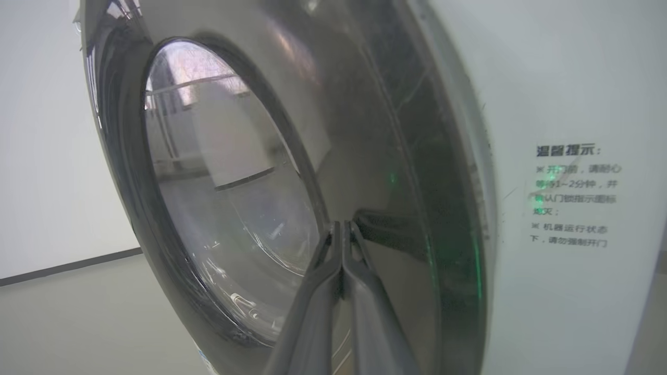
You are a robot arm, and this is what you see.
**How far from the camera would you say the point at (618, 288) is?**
0.083 m

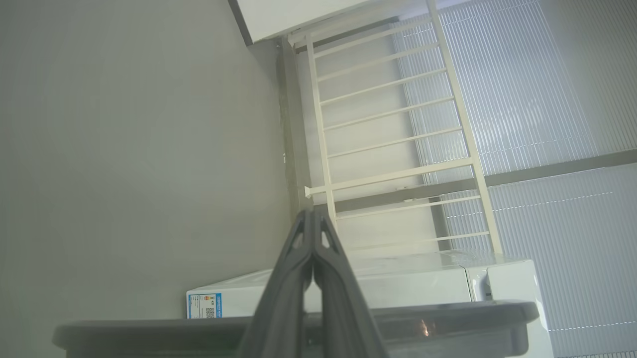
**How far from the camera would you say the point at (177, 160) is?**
0.679 m

